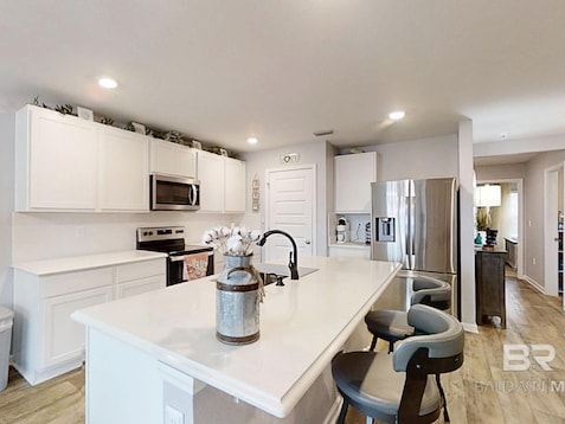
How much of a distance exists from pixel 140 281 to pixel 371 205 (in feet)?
9.66

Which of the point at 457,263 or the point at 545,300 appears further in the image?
the point at 545,300

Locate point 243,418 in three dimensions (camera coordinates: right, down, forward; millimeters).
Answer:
(-150, 763, 1156)

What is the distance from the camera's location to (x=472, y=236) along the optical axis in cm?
381

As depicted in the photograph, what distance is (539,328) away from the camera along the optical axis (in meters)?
4.02

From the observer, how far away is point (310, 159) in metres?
4.69

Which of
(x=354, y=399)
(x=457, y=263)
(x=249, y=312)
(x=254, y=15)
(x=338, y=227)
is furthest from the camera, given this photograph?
(x=338, y=227)

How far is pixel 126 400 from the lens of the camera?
1.23 meters

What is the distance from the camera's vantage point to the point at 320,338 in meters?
1.12

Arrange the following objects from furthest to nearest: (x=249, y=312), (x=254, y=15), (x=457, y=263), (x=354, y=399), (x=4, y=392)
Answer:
(x=457, y=263) > (x=4, y=392) > (x=254, y=15) > (x=354, y=399) > (x=249, y=312)

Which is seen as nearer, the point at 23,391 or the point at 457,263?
the point at 23,391

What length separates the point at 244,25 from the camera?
1.76 meters

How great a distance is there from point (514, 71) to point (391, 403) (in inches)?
99.4

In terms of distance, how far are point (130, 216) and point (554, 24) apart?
377 cm

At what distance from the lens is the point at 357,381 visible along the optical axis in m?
1.40

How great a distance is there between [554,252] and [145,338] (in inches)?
252

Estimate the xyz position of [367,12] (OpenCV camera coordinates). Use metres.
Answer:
(0.44, -1.05, 1.74)

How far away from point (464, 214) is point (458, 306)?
1032 mm

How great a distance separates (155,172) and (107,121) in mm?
722

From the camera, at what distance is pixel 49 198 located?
247 centimetres

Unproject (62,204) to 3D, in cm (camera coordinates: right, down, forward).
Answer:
(-195, -7, 257)

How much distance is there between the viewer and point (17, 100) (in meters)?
2.50

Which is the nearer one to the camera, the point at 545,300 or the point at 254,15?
the point at 254,15
